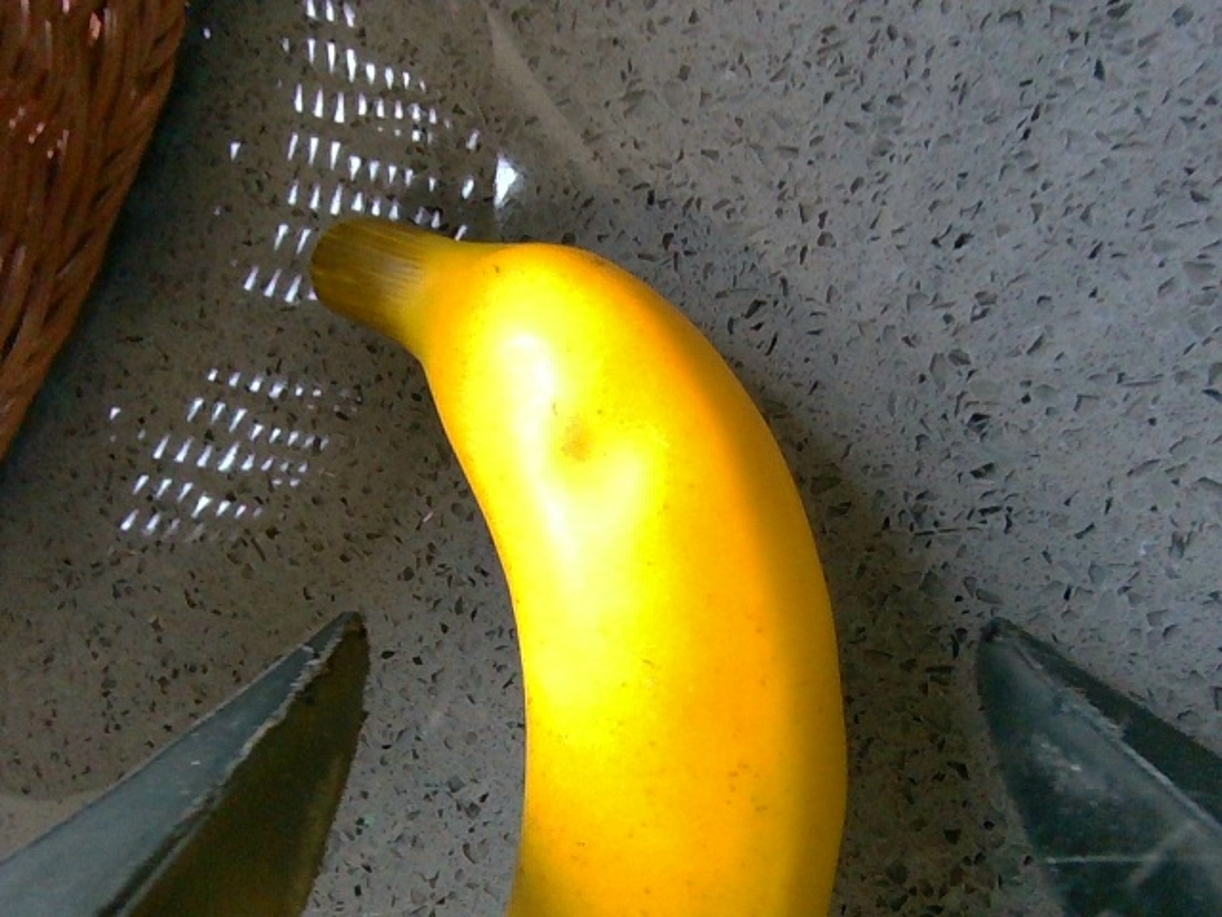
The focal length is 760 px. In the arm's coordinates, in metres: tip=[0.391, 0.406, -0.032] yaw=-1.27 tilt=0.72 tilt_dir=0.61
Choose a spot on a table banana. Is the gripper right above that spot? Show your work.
Table banana: at (631, 478)
Where the gripper would land: (670, 637)
Error right in the image ≈ -0.001 m
Error up in the image ≈ 0.018 m
Image right, in the arm's axes = (cos(yaw), sin(yaw)) = (cos(-1.27), sin(-1.27)) = (0.296, -0.955)
Image up, in the arm's axes = (-sin(yaw), cos(yaw)) = (0.955, 0.296)
Move = error right * image right + error up * image up = -0.001 * (0.296, -0.955) + 0.018 * (0.955, 0.296) = (0.017, 0.006) m
New position = tip + move = (0.391, 0.406) + (0.017, 0.006) = (0.408, 0.412) m
Distance to move = sqrt(0.017^2 + 0.006^2) = 0.018 m
Lined up (within 0.02 m)? 0.018 < 0.02, so yes
